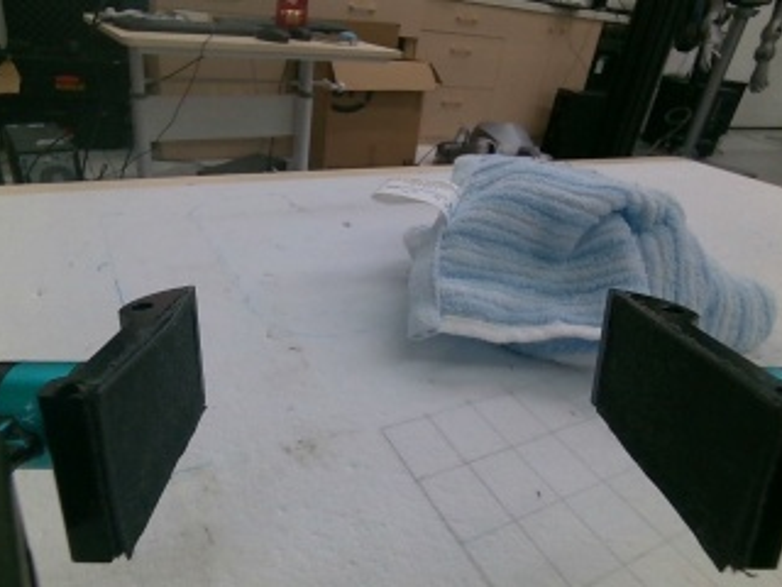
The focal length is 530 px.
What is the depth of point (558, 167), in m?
0.238
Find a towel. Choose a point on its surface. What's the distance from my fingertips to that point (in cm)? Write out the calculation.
Where the fingertips would meet: pixel (392, 328), depth ≈ 11.4 cm
Towel: pixel (565, 253), depth ≈ 22.9 cm
Forward = object depth - fingertip depth = 22.9 - 11.4 = 11.5 cm
Right of the fingertips ≈ 8.5 cm
Down from the fingertips ≈ -2.5 cm
Distance = √(forward² + right² + down²) = √(11.5² + 8.5² + (-2.5)²) = 14.5 cm
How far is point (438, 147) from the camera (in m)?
2.709
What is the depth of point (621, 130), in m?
1.405
